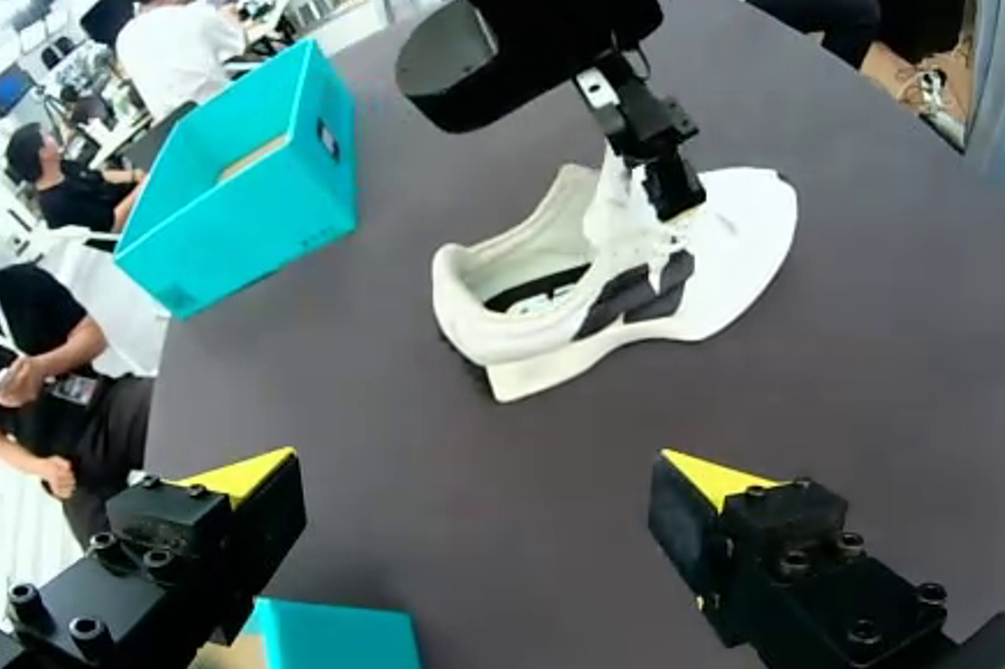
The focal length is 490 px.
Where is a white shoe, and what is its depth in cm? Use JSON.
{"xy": [533, 271], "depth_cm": 36.5}
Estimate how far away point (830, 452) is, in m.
0.25
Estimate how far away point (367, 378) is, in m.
0.42
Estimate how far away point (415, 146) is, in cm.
62.4
